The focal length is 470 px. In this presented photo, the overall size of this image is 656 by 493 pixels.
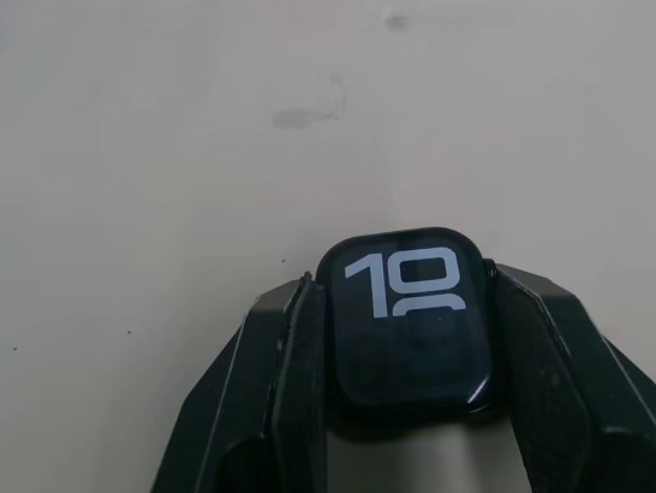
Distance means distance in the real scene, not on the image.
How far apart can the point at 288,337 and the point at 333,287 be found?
0.02 meters

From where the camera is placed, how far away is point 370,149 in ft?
0.40

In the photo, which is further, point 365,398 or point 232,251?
point 232,251

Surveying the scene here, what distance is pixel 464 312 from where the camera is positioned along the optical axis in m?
0.09

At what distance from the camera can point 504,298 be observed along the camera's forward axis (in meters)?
0.09

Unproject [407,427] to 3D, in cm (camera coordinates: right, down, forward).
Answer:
(1.4, 3.2, 8.5)

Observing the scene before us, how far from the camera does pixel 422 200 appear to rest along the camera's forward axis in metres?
0.11

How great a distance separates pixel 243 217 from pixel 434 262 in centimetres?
4.8

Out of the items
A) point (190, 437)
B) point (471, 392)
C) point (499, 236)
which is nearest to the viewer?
point (190, 437)

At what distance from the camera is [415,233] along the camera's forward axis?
98 millimetres

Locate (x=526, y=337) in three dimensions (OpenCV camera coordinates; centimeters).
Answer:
(3.3, 1.5, 7.8)

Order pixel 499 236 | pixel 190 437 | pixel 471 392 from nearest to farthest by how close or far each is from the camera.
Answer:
pixel 190 437
pixel 471 392
pixel 499 236

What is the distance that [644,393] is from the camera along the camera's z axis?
0.06m

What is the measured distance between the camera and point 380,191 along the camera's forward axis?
0.12 meters

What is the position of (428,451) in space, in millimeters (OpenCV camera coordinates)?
(20, 41, 94)

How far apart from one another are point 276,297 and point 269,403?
0.091 ft

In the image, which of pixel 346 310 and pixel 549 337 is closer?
pixel 549 337

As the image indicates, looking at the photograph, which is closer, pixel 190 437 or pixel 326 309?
pixel 190 437

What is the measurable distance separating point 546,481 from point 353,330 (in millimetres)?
39

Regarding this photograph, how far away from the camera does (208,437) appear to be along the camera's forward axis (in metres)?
0.06

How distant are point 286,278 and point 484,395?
49 millimetres

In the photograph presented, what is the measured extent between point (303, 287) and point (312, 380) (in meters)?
0.02

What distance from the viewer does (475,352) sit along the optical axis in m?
0.09
